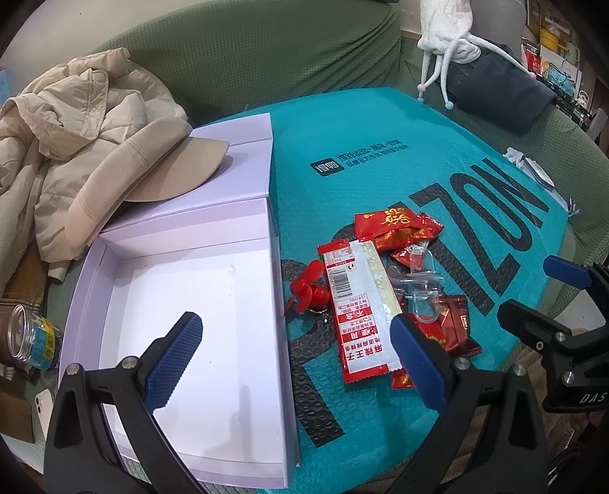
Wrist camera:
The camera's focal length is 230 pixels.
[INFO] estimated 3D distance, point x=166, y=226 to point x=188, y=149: 9.8 cm.
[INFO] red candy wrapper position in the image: x=392, y=224
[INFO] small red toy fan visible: Yes.
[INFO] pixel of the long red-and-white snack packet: x=357, y=308
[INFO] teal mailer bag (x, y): x=380, y=151
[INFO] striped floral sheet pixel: Not in this picture.
